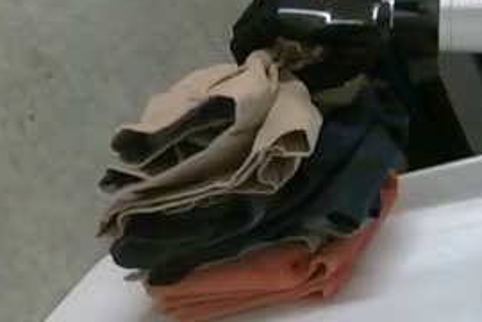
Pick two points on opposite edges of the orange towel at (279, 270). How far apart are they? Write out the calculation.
Actual size: about 20.5 cm
Endpoints: (175, 318), (378, 226)
Apparent size = sqrt((378 - 175)^2 + (318 - 226)^2) = 223 px
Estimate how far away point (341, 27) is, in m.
0.541
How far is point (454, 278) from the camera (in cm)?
52.7
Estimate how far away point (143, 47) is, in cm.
116.5
